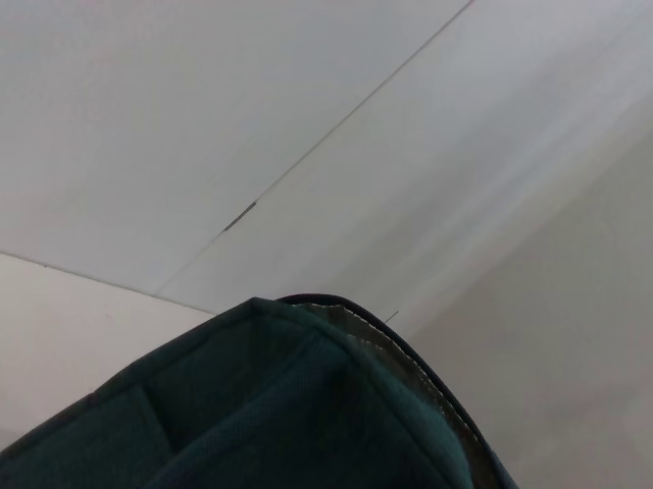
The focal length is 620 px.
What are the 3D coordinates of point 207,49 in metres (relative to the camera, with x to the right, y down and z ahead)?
(-0.078, -0.138, 0.434)

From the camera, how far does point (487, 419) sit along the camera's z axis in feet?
5.174

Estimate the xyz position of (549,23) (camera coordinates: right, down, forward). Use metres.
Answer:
(0.268, -0.262, 0.733)

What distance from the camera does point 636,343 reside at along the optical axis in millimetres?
1534

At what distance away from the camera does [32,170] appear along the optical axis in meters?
0.421

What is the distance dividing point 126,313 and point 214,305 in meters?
0.184

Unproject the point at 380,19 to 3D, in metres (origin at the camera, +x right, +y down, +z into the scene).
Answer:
(0.051, -0.193, 0.528)

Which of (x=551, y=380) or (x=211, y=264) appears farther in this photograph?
(x=551, y=380)

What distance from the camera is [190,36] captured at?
416 mm

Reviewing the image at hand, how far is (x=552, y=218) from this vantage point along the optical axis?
160.1cm

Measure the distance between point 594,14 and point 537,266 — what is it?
90.1 centimetres

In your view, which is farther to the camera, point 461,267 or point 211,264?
point 461,267

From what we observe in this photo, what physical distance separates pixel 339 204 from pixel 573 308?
1.049 metres

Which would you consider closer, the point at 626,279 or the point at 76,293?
the point at 76,293

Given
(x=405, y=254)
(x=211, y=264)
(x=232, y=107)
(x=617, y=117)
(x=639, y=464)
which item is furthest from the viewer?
(x=639, y=464)

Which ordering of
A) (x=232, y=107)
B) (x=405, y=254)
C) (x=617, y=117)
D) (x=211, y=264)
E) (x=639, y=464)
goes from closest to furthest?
(x=232, y=107)
(x=211, y=264)
(x=405, y=254)
(x=617, y=117)
(x=639, y=464)

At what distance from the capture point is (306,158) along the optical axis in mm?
620

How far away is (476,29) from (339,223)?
0.913 ft

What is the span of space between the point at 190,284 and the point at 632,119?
3.527ft

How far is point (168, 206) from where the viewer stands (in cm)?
54.2

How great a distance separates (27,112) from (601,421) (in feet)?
4.990

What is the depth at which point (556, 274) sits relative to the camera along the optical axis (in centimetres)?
158.8

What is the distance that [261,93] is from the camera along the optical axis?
0.504 metres
